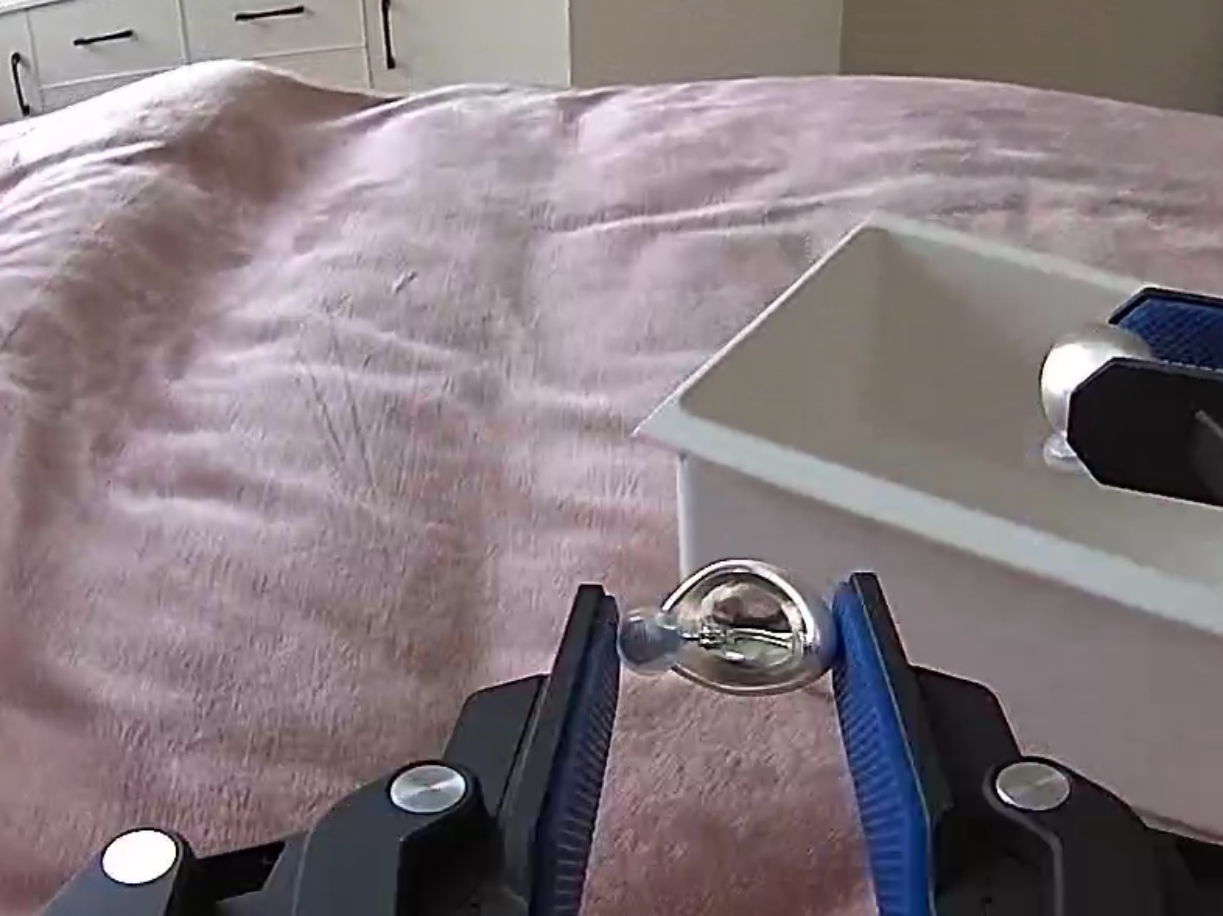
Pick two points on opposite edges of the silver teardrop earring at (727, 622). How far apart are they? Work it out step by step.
Real span ≈ 1.8 cm
Edges: (727, 562), (727, 694)
Apparent span = 694 - 562 = 132 px
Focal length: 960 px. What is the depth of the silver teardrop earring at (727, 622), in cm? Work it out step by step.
Depth = focal length * real span / apparent span = 960 * 1.8 / 132 = 13.1 cm
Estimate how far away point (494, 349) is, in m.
0.451
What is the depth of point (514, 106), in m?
0.753
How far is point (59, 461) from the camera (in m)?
0.328
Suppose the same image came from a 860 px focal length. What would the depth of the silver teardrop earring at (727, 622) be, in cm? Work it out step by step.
Depth = focal length * real span / apparent span = 860 * 1.8 / 132 = 11.7 cm
